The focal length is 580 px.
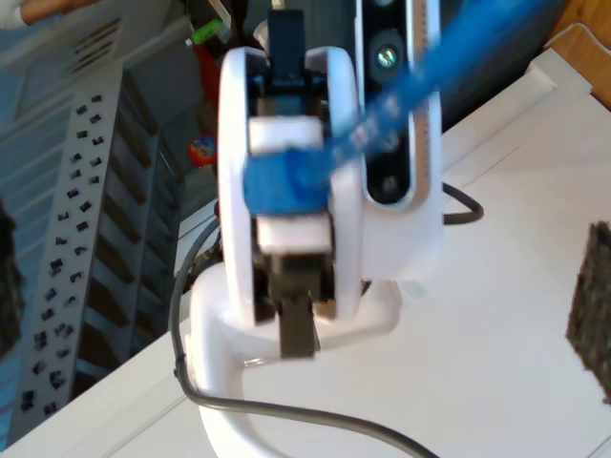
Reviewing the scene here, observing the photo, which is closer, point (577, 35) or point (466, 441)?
point (466, 441)

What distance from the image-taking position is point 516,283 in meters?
1.48

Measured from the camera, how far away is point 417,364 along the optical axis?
1441 mm

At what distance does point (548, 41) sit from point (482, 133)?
457mm

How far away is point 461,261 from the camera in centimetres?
154.5

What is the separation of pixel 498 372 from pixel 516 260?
1.020 feet

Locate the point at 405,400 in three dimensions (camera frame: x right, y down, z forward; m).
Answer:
(0.226, 0.422, 1.421)

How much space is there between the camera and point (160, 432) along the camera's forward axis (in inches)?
56.67

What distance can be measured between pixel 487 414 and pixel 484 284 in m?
0.32

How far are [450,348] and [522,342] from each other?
6.65 inches

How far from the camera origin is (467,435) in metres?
1.35

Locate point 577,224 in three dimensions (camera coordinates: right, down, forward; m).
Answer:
(0.709, -0.006, 1.570)

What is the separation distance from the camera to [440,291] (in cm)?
150.8

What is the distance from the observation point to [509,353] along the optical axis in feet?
4.55

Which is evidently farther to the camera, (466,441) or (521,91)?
(521,91)

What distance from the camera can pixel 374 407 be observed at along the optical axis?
1.43 meters

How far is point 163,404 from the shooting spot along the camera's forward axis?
147.1 centimetres

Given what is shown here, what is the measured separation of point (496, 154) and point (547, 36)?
47.6 cm

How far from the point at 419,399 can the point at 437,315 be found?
212 millimetres

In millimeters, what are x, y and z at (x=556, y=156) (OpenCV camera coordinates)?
(726, -212, 1746)
